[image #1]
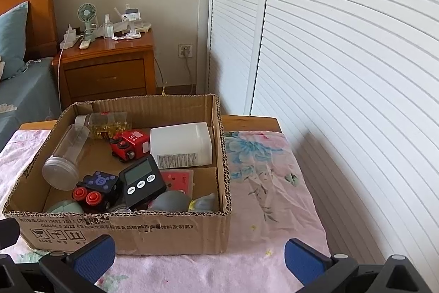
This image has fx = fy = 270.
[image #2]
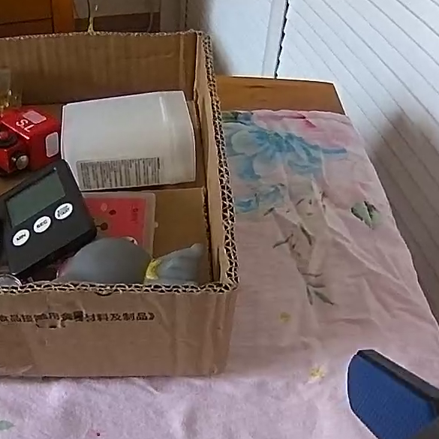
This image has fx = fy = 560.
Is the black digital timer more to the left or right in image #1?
Left
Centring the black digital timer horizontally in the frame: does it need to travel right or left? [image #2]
Right
